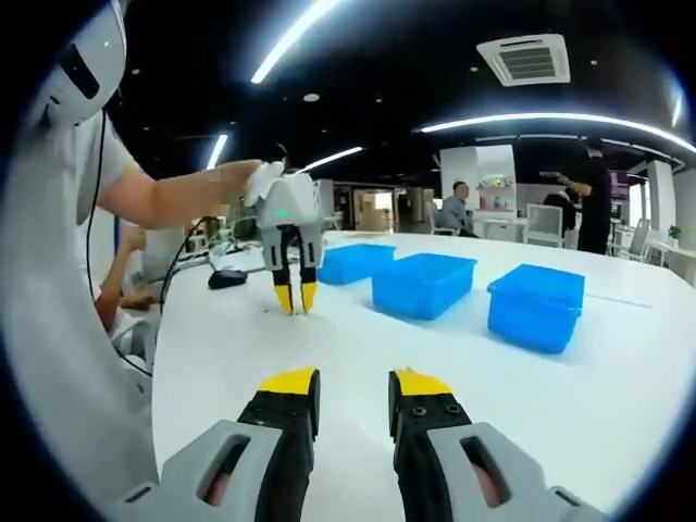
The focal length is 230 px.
Q: Looking at this photo, is the white table near (360, 348) or the spot at pixel (199, 145) farther from where the picture was taken?
A: It would be the spot at pixel (199, 145).
Q: What depth does the camera see the spot at pixel (514, 402) at?
A: Somewhere near 12 centimetres.
Q: Can you tell how far the spot at pixel (233, 257) is from the camera?
A: I'd estimate 81 centimetres.
Q: camera to the spot at pixel (367, 102) distance pls
A: The depth is 284 centimetres.
